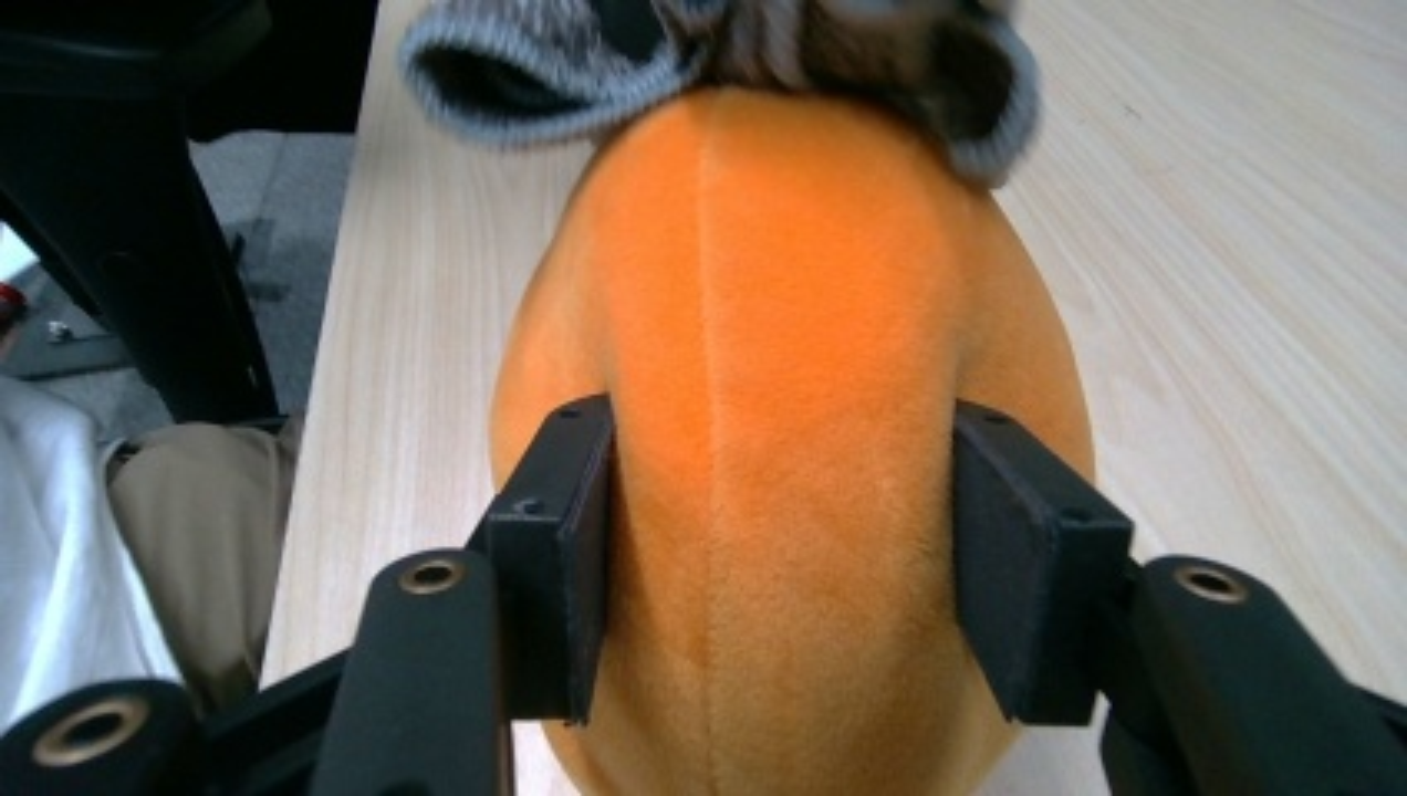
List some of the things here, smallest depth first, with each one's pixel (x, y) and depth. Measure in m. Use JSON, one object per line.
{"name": "gray fabric cloth", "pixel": [489, 71], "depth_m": 0.131}
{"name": "gray fabric cloth", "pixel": [74, 605], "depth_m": 0.233}
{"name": "black office chair", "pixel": [97, 177], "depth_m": 0.342}

